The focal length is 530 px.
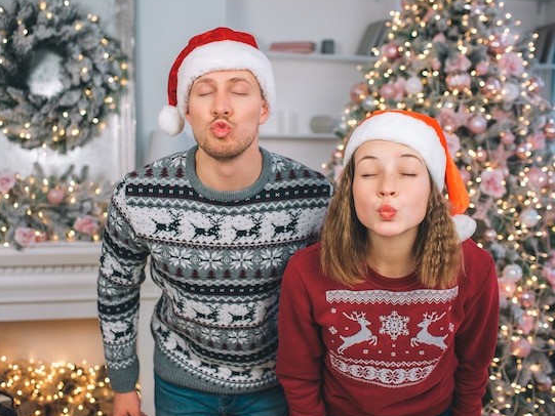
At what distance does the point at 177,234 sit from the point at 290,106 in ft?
8.59

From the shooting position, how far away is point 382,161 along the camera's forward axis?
3.53 feet

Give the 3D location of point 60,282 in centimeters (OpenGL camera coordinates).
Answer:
(-94, -32, -229)

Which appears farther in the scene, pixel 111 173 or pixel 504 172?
pixel 111 173

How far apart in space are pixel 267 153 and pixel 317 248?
0.92ft

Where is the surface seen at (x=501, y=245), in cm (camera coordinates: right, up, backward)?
(86, -14, -205)

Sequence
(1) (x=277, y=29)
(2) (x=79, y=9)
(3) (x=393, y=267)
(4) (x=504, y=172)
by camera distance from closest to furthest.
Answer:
(3) (x=393, y=267) → (4) (x=504, y=172) → (2) (x=79, y=9) → (1) (x=277, y=29)

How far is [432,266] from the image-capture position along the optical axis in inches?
44.2

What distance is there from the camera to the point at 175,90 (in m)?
1.37

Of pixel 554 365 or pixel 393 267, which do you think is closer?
pixel 393 267

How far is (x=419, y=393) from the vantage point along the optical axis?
3.95ft

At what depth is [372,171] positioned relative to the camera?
3.54 ft

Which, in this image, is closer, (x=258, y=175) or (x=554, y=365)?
(x=258, y=175)

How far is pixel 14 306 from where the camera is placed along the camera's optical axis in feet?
7.56

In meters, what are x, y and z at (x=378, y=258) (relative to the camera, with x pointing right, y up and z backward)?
(0.22, -0.11, -1.17)

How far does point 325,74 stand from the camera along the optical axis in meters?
3.74

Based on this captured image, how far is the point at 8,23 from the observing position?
7.74ft

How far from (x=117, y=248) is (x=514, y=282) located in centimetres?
150

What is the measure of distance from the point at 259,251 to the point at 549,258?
145cm

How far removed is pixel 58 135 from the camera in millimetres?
2446

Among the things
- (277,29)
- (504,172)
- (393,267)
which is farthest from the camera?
(277,29)

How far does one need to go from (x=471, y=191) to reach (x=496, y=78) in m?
0.46

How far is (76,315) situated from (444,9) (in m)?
2.04
